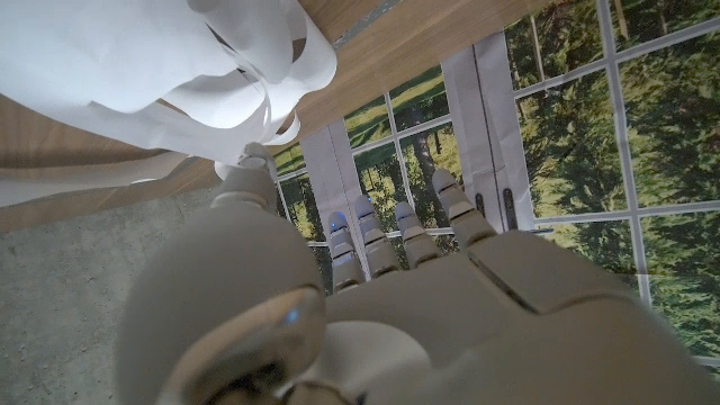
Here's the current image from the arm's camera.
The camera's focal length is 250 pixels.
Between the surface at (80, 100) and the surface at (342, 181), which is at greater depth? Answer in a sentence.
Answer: Ranking the surface at (80, 100) and the surface at (342, 181) by depth, the farther comes out as the surface at (342, 181).
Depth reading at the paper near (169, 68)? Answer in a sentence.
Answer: In camera coordinates, the paper near (169, 68) has a depth of 6.3 inches.
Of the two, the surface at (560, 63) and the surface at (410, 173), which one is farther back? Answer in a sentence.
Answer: Seen from the camera, of the surface at (560, 63) and the surface at (410, 173) the further one is the surface at (410, 173).
